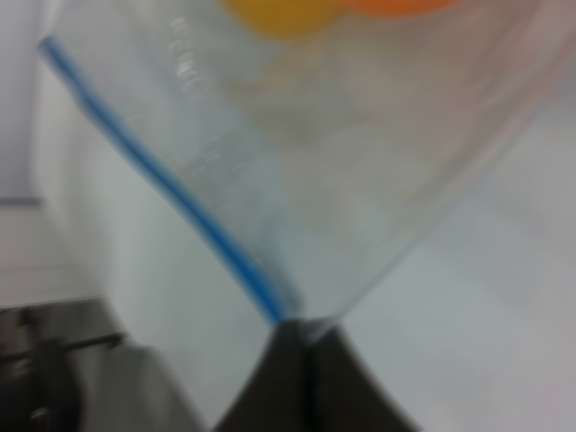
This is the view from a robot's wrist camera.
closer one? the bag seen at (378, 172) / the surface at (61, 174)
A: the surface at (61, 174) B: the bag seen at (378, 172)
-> B: the bag seen at (378, 172)
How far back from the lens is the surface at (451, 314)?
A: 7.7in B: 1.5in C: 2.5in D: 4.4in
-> A: 7.7in
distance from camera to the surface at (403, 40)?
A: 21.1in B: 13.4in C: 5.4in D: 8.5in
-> D: 8.5in
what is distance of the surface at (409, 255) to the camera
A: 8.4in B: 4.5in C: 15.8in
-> A: 8.4in
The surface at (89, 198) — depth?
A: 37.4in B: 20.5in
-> B: 20.5in
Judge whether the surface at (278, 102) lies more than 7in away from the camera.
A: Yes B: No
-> A: Yes
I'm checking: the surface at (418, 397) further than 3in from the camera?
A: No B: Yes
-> B: Yes
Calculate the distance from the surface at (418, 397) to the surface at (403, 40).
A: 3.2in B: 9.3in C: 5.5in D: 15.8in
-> C: 5.5in
